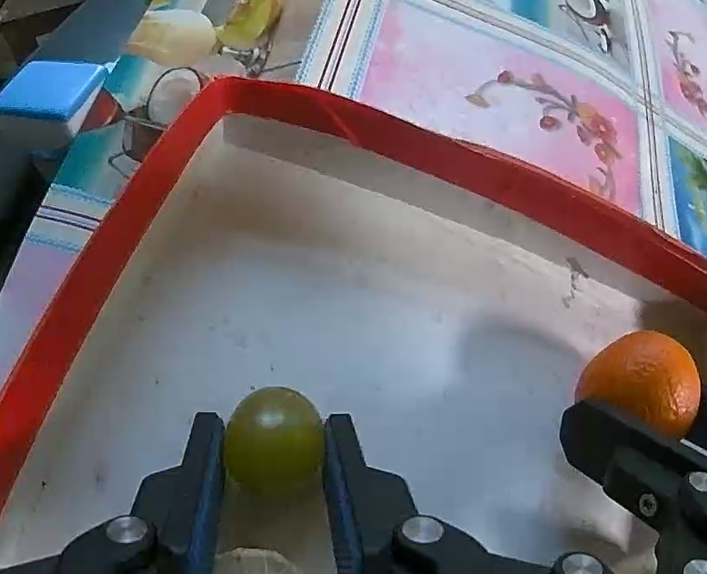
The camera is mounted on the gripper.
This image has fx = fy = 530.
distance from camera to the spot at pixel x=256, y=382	12.5 centimeters
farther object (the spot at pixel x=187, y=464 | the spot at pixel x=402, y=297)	the spot at pixel x=402, y=297
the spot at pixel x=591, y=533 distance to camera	12.0 centimeters
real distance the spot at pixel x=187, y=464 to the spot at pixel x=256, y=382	3.6 centimeters
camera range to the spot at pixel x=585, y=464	11.5 centimeters
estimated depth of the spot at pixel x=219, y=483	9.5 centimeters
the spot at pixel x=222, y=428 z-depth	10.8 centimeters
